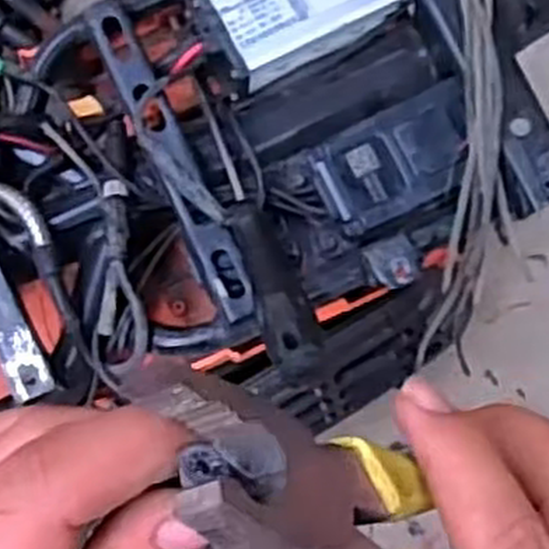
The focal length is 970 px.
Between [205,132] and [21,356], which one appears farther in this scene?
[205,132]

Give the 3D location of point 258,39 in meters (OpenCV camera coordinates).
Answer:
(-0.010, -0.132, 0.563)

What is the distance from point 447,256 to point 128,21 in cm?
22.7

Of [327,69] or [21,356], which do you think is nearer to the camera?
[21,356]

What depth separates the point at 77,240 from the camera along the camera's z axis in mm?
575

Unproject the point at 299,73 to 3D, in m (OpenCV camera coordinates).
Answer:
(0.013, -0.117, 0.585)

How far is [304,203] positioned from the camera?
56.8 cm

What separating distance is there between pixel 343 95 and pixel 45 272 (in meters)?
0.204

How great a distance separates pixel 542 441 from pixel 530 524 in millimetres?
32

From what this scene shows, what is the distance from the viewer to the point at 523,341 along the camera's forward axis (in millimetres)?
838

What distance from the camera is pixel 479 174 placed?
54.9 centimetres

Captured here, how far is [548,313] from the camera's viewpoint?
0.843m

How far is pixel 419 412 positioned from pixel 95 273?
1.173 ft

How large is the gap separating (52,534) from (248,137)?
41.4 cm

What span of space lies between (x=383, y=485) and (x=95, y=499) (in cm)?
6.8

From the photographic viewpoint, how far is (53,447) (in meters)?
0.193

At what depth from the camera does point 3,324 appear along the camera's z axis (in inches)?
20.67

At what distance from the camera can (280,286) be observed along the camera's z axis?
1.559ft

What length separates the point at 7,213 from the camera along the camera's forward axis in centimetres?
54.7

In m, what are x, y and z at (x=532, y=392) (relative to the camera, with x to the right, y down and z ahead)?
(0.214, 0.100, 0.831)
